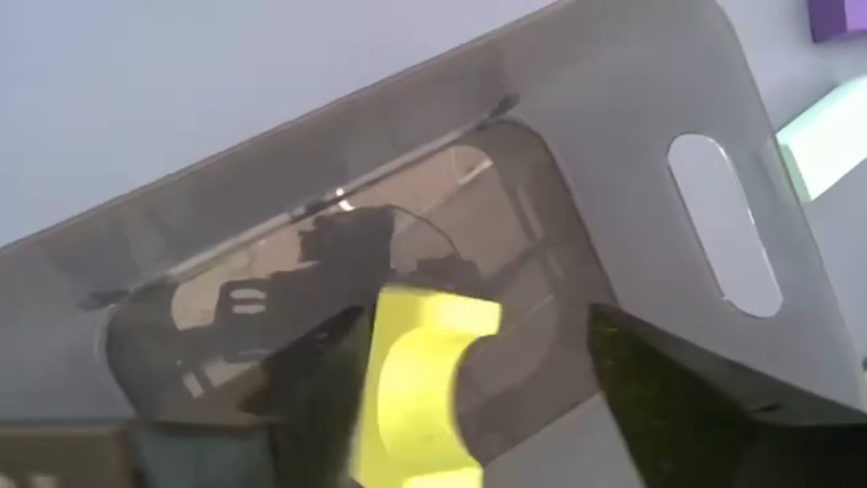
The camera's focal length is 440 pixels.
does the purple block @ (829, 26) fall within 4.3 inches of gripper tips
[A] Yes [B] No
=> B
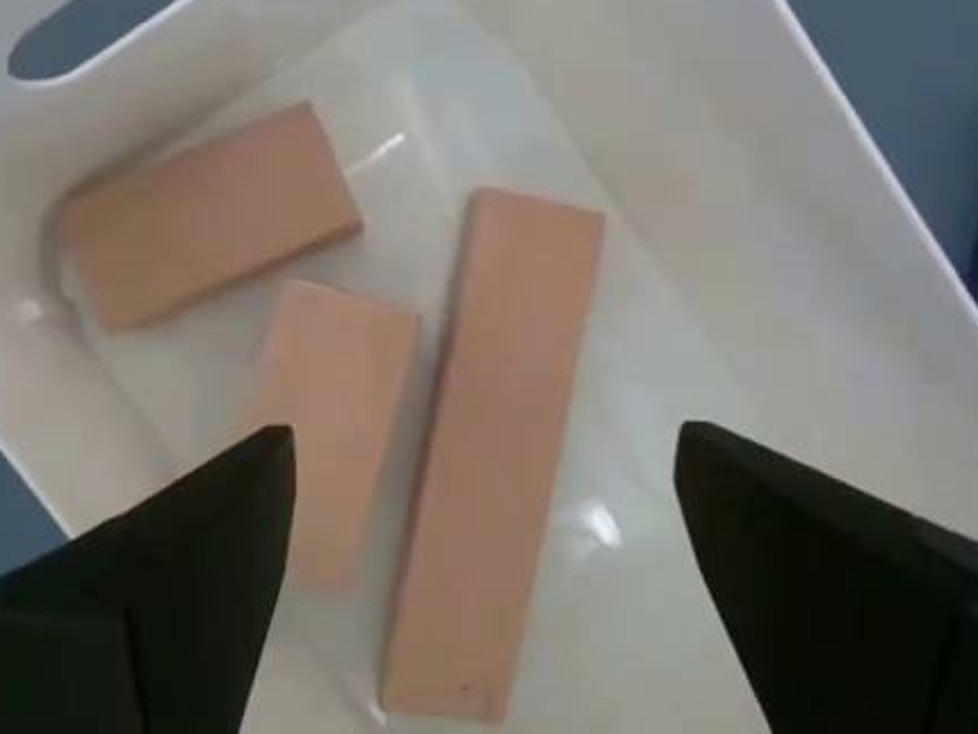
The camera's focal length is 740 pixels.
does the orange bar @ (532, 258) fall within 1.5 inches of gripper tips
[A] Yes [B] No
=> B
